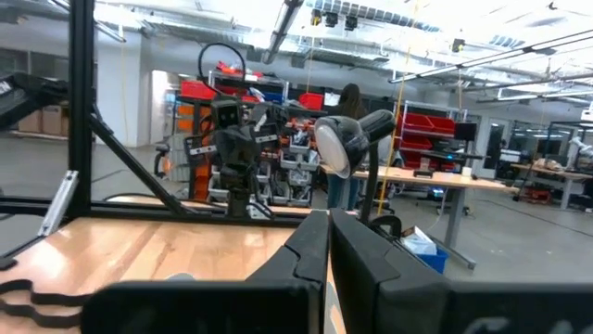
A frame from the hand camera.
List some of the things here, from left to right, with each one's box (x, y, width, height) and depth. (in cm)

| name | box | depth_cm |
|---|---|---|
| black strap | [0, 279, 91, 49] | 35.0 |
| wooden workbench | [0, 218, 294, 116] | 50.7 |
| cardboard box | [42, 106, 20, 29] | 456.1 |
| red storage bin | [299, 93, 24, 17] | 250.5 |
| black desk lamp | [314, 109, 82, 116] | 53.9 |
| wooden workbench | [322, 165, 195, 105] | 254.8 |
| red storage bin | [401, 135, 31, 15] | 403.5 |
| red storage bin | [404, 113, 30, 19] | 400.7 |
| red storage bin | [427, 116, 28, 19] | 405.7 |
| black monitor | [454, 122, 23, 19] | 402.7 |

